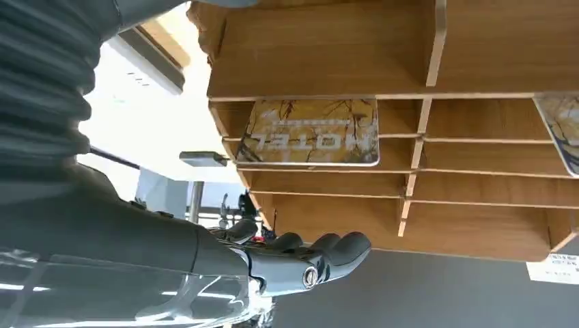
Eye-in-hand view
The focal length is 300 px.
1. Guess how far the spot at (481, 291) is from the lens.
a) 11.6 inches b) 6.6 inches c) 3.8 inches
a
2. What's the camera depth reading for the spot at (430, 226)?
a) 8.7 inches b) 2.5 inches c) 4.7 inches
a
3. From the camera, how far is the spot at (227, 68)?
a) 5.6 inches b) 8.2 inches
a
